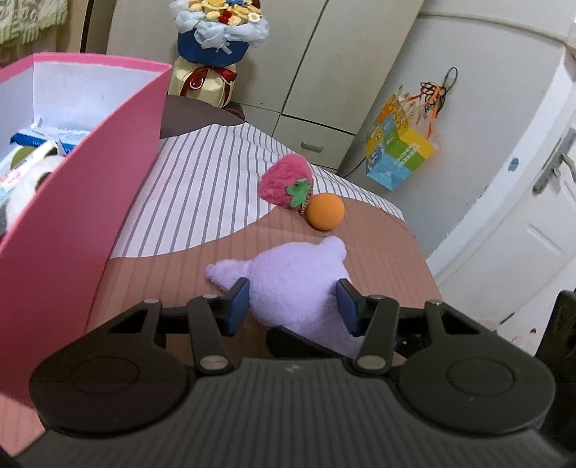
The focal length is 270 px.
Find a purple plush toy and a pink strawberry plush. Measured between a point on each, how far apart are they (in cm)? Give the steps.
Purple plush toy: at (292, 278), depth: about 15.4 cm
Pink strawberry plush: at (288, 172), depth: about 27.1 cm
Gap across the image: about 8.3 cm
Depth gap = 27.1 - 15.4 = 11.7 cm
Straight-line distance = sqrt(gap across the image^2 + depth gap^2) = sqrt(8.3^2 + 11.7^2) = 14.3 cm
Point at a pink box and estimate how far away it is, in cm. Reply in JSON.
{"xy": [108, 103], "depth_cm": 22.7}
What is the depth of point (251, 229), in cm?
26.1
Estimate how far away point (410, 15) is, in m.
0.724
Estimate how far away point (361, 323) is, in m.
0.107
